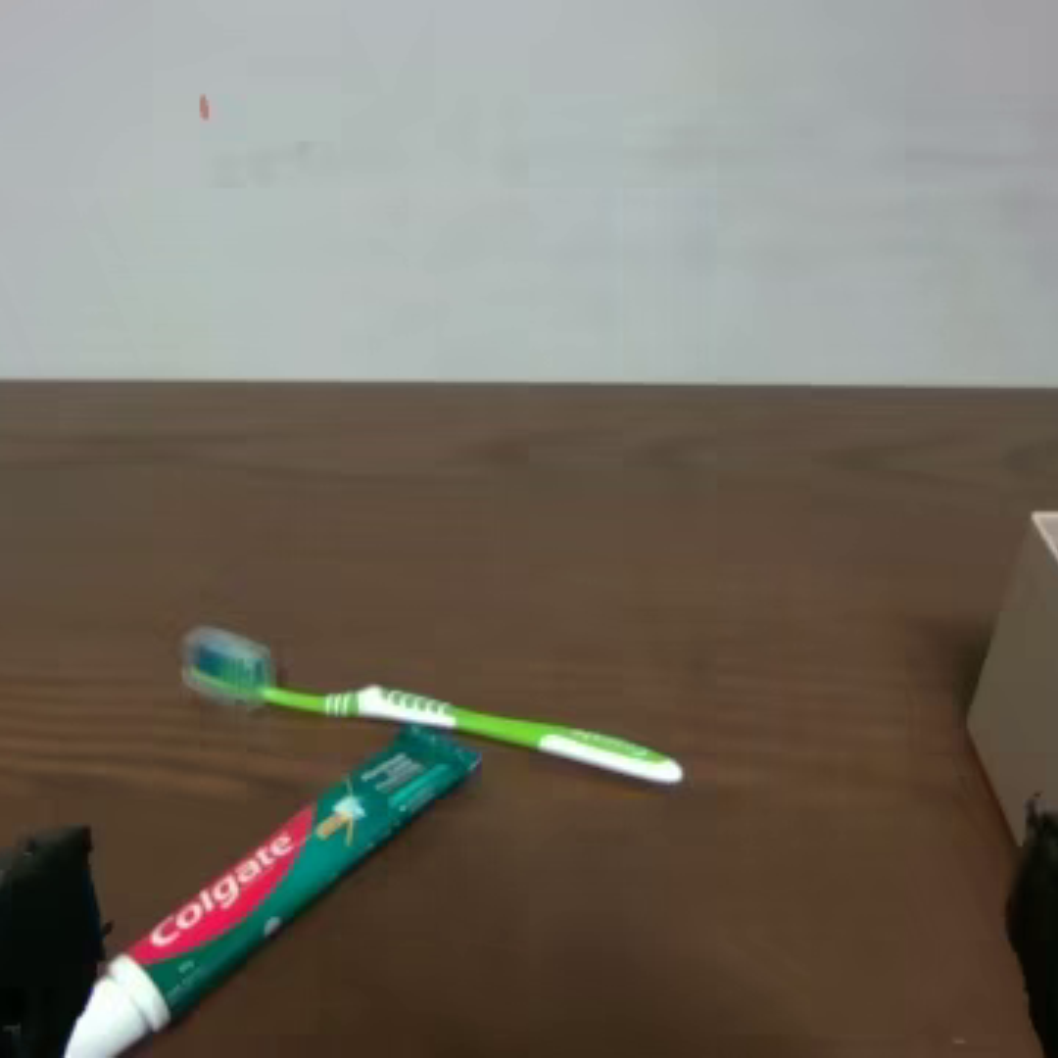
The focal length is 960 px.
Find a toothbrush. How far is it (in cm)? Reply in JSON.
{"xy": [224, 659], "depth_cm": 35.6}
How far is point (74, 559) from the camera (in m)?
0.45
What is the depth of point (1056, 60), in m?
0.51
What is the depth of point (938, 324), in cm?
59.1
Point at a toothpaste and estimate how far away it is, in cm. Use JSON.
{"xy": [192, 950], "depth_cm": 25.4}
